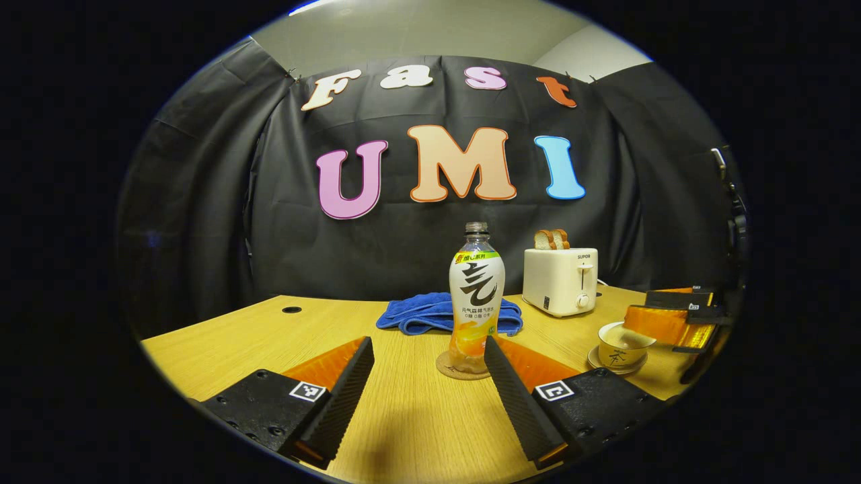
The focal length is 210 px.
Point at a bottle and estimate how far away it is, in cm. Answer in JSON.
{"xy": [476, 269], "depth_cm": 21.6}
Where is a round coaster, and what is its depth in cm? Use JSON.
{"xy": [444, 364], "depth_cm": 24.1}
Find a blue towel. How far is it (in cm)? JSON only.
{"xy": [420, 313], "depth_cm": 39.6}
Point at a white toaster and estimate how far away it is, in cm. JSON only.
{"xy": [560, 271], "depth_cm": 40.7}
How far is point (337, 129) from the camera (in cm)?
76.5
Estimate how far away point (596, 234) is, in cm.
67.4
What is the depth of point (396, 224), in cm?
73.9
